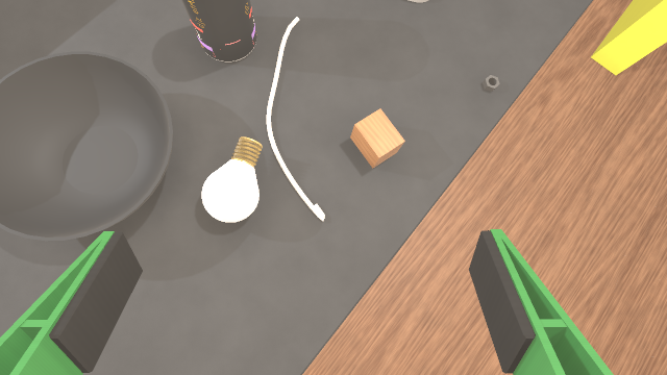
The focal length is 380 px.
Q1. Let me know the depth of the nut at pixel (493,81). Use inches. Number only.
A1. 18.1

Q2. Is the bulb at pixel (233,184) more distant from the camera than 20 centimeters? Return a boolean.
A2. true

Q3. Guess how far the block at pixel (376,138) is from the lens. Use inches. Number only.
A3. 15.5

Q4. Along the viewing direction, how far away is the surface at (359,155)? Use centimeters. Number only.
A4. 42.8

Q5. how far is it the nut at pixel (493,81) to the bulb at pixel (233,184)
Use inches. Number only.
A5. 13.1

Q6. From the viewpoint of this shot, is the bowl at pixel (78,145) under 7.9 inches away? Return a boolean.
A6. false

